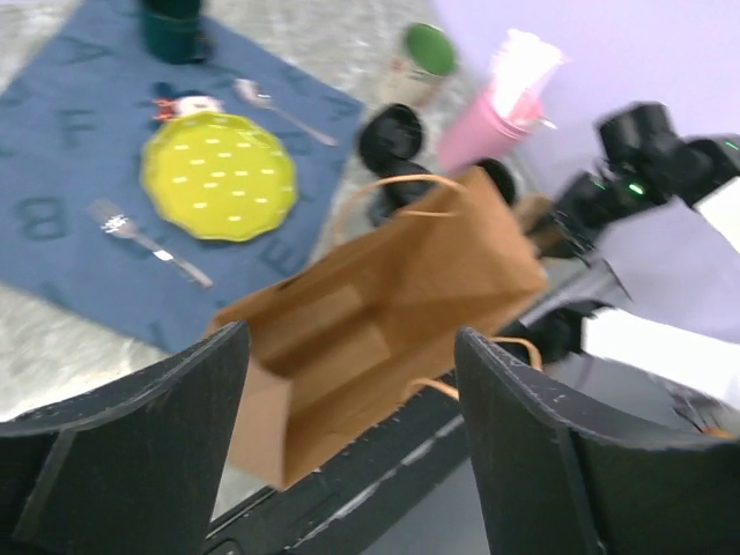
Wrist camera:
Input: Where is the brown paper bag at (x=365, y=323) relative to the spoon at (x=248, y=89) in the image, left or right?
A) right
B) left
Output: A)
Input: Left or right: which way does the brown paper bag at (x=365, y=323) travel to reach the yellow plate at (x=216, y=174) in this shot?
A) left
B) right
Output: A)
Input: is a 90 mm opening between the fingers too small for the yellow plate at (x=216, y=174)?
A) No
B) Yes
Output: B)
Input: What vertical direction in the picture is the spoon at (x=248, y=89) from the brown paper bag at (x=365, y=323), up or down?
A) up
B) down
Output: A)
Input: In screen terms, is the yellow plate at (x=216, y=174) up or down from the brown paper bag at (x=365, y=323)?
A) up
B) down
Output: A)
